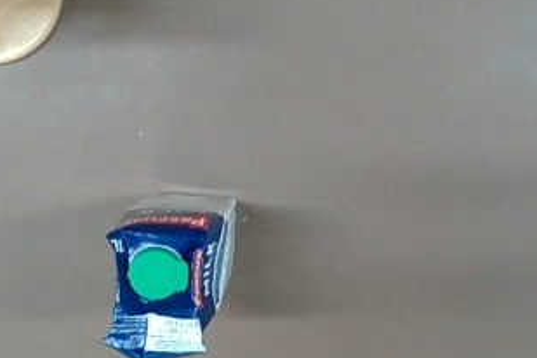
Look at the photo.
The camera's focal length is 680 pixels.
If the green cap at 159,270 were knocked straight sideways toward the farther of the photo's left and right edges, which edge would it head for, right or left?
right

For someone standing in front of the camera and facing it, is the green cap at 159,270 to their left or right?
right

